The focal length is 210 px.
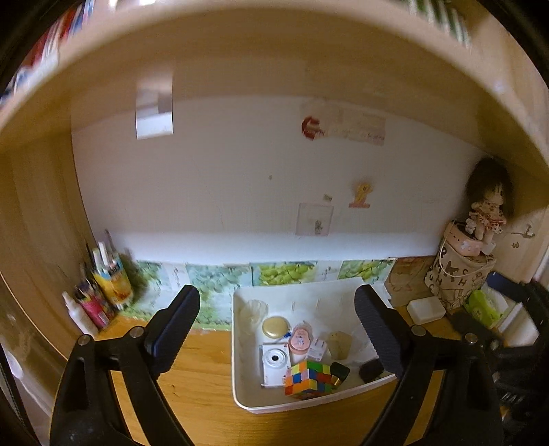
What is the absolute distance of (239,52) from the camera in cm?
24.8

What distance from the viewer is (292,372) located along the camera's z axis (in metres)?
0.28

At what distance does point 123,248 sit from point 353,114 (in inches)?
22.65

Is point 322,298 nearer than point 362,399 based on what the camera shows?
No

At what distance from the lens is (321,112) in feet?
1.02

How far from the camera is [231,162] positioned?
1.134ft

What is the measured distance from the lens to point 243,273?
460 millimetres

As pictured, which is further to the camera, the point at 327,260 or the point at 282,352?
the point at 327,260

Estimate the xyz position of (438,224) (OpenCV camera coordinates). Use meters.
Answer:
(0.435, -0.014, 0.434)

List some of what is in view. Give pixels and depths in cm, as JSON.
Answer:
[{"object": "wooden desk", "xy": [199, 395], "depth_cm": 26.5}]

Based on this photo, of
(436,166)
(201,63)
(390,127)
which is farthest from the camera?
(436,166)

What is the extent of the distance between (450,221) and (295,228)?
42.9 centimetres

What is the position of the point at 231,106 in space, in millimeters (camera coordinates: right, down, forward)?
(-71, -201, 298)

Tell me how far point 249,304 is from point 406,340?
38.6 cm

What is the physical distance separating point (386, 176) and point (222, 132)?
320mm

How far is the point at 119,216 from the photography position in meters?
0.38

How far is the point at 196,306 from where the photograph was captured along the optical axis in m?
0.10

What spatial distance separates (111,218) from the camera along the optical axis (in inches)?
14.81
